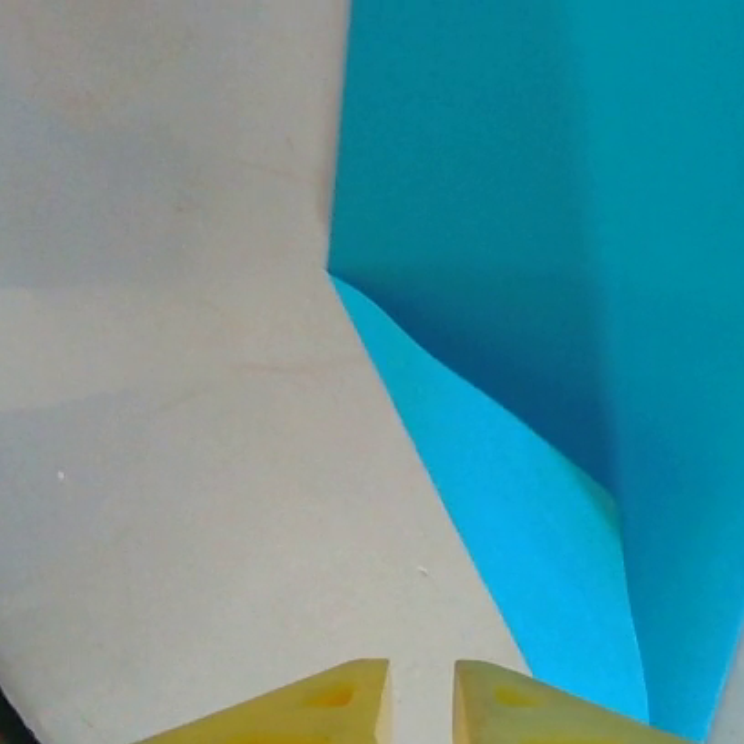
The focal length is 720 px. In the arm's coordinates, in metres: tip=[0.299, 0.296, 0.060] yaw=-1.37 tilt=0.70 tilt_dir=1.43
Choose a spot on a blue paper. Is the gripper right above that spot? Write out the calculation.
Blue paper: pixel (604, 201)
Going straight down, the gripper lands at: (586, 573)
Error right in the image ~ -0.001 m
Error up in the image ~ 0.065 m
Image right, in the arm's axes = (cos(yaw), sin(yaw)) = (cos(-1.37), sin(-1.37)) = (0.199, -0.980)
Image up, in the arm's axes = (-sin(yaw), cos(yaw)) = (0.980, 0.199)
Move = error right * image right + error up * image up = -0.001 * (0.199, -0.980) + 0.065 * (0.980, 0.199) = (0.064, 0.014) m
New position = tip + move = (0.299, 0.296) + (0.064, 0.014) = (0.363, 0.310) m
Length of the move = sqrt(0.064**2 + 0.014**2) = 0.066 m
Lined up (within 0.02 m)? 0.066 >= 0.02, so no
